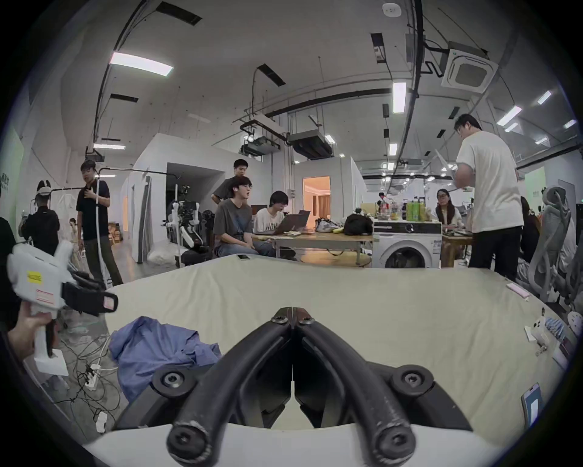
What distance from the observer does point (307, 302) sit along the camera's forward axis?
60.7 cm

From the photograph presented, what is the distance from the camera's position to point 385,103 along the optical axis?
4611 millimetres

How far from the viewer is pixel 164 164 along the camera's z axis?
3.199m

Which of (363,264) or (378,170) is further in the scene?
(378,170)

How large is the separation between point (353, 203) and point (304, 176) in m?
2.161

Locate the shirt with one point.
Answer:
[158,351]

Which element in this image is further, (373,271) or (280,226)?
(280,226)

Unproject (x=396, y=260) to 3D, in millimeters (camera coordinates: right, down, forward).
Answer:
(844, 215, 1219)

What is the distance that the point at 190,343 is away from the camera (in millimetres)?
342

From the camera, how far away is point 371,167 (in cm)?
741.0

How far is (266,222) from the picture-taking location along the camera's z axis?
2.046 meters

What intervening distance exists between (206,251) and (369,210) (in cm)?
624.8

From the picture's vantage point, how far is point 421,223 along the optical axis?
107.6 cm

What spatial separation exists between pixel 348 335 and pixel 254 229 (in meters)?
1.731

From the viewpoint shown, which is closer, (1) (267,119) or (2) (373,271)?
(2) (373,271)

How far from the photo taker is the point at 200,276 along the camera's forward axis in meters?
0.835

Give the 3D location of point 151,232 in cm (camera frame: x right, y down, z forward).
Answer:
(-312.6, -3.4, 305.2)

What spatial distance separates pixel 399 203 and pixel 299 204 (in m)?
5.357
